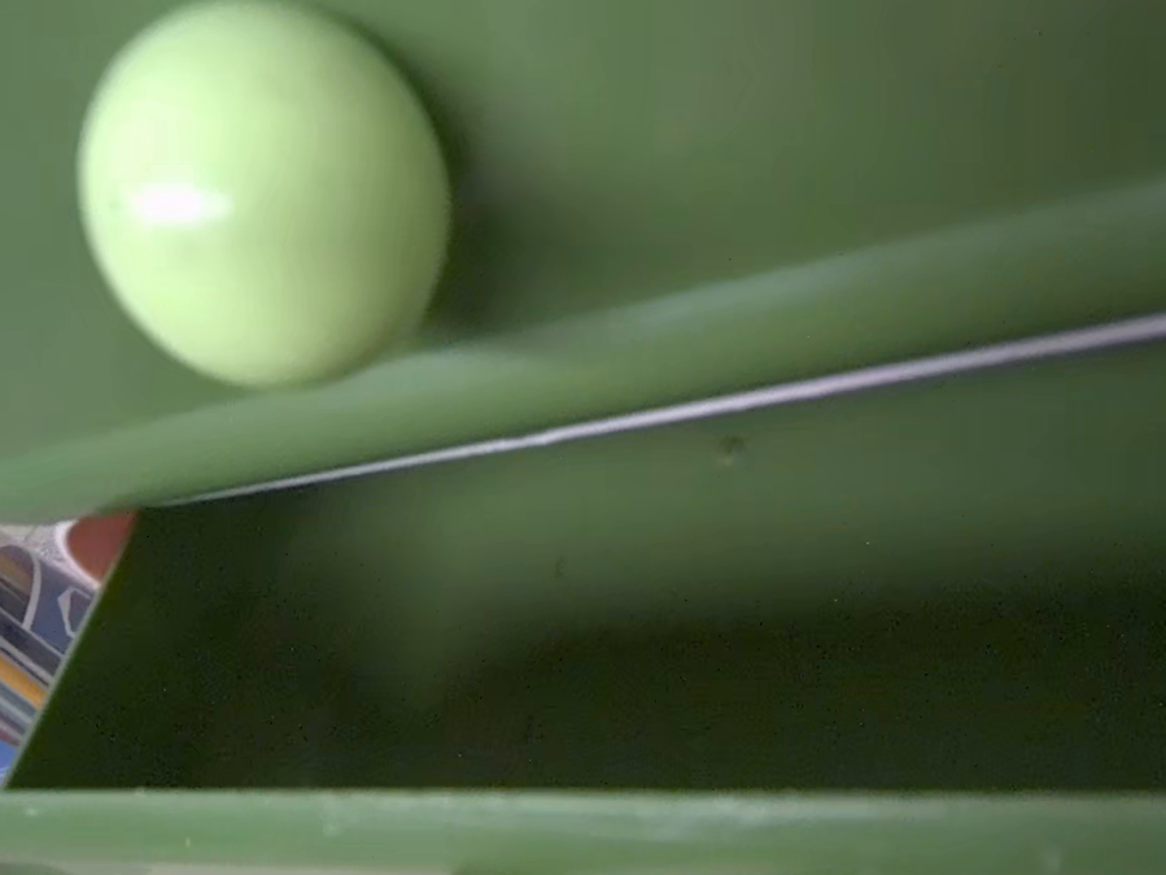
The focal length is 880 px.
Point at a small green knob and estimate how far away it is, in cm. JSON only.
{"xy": [266, 204], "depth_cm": 5.4}
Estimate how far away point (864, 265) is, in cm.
6.7
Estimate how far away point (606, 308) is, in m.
0.074
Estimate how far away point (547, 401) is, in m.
0.082
